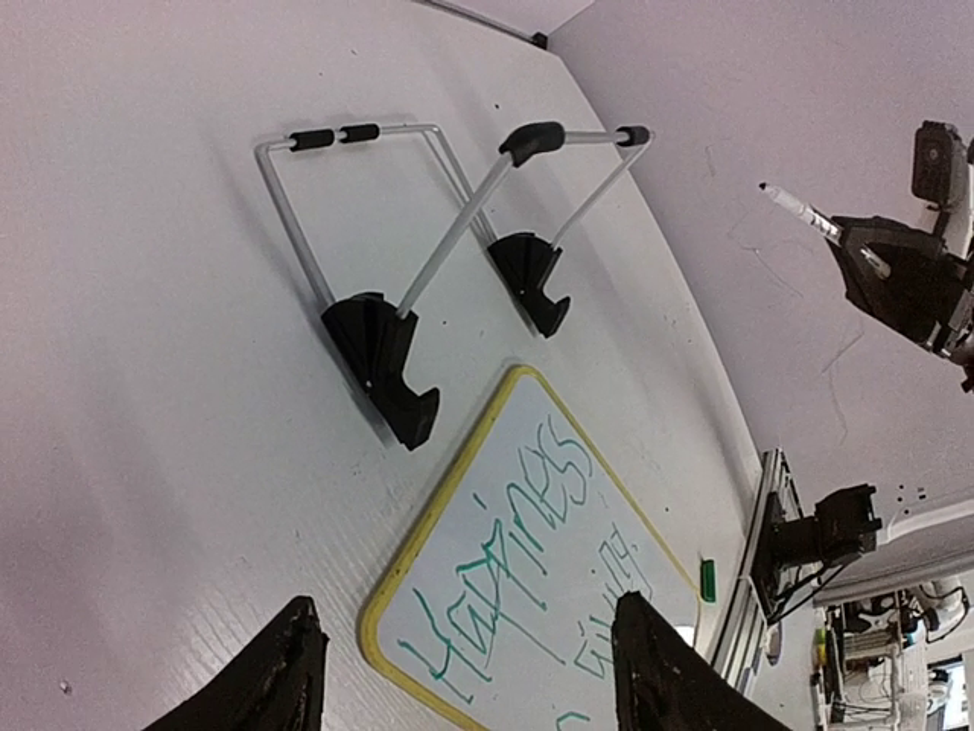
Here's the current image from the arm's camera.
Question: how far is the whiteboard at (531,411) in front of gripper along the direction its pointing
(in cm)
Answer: 21.6cm

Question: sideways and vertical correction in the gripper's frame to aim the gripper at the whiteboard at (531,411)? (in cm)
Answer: Right by 3.5cm, then down by 8.4cm

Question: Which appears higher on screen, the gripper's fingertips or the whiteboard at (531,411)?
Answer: The whiteboard at (531,411)

